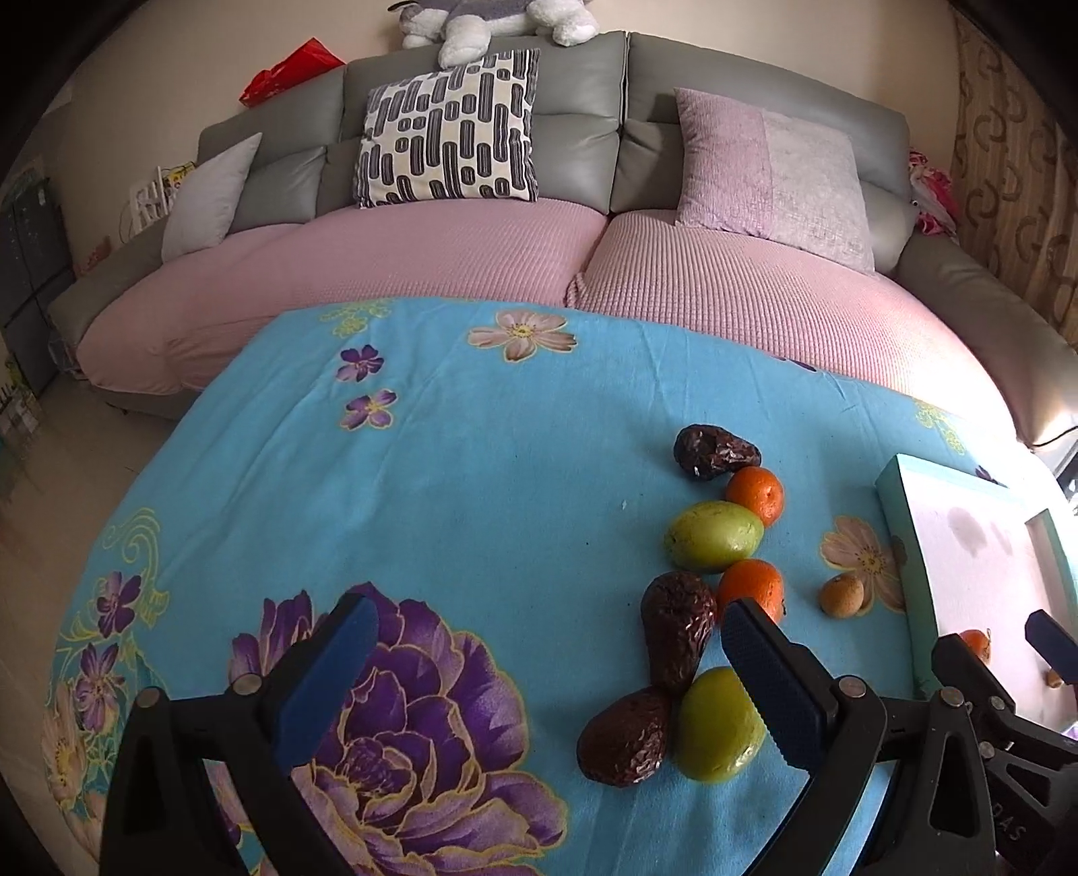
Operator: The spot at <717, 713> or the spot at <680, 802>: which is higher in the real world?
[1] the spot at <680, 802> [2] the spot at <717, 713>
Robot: 2
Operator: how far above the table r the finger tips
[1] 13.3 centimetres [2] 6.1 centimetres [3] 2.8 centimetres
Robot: 2
